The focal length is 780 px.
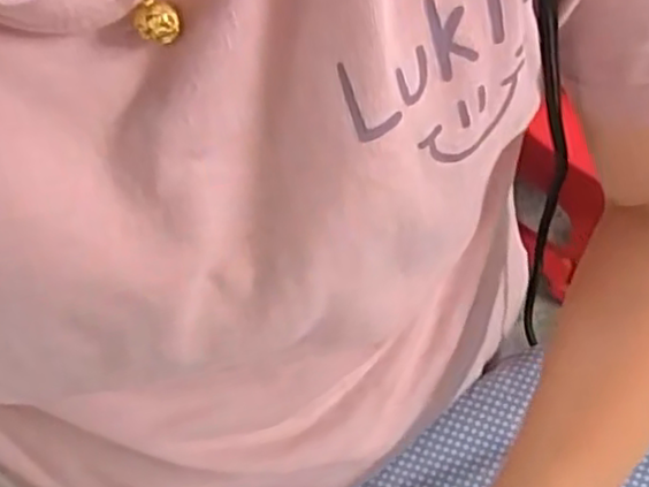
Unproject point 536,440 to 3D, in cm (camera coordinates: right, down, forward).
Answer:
(9.7, 9.0, 34.1)

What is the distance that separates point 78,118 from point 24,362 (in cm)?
8.0

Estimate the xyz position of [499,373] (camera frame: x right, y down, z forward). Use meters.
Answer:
(0.112, 0.083, 0.481)

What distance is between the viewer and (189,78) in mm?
204

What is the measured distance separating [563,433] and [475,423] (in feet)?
0.461

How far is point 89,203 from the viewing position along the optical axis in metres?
0.215

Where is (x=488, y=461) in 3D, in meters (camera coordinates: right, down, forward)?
(0.100, 0.132, 0.458)

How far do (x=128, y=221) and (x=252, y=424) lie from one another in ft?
0.462

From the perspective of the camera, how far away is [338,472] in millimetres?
367

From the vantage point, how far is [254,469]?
1.113 ft

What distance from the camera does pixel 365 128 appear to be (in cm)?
20.5

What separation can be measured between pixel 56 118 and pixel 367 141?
0.257 feet

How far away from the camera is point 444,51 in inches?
8.14

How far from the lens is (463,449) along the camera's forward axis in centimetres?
46.3

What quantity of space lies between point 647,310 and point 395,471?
0.208 metres

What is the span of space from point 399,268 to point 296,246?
47 mm

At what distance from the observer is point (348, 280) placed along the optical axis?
246 mm

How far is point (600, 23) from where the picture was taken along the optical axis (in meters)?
0.247
